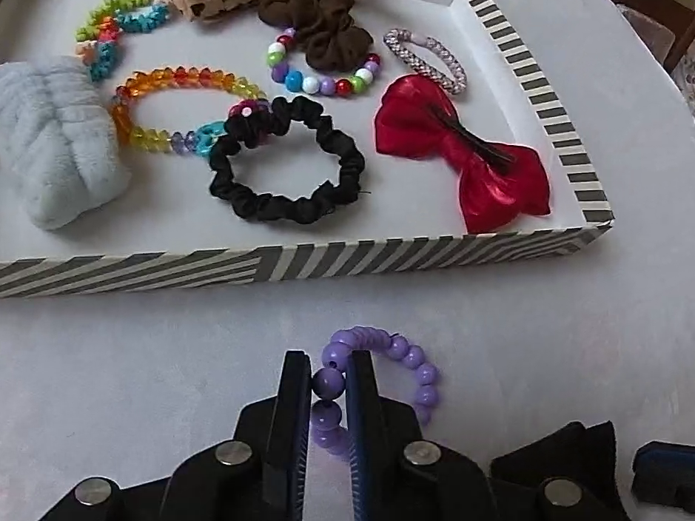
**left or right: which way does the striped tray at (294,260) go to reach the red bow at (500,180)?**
right

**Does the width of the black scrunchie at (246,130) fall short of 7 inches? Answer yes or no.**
yes

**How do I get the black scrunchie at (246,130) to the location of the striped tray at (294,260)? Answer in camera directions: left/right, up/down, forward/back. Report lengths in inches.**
right: 0.9; down: 2.2; back: 1.1

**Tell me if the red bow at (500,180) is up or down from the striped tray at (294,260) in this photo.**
up

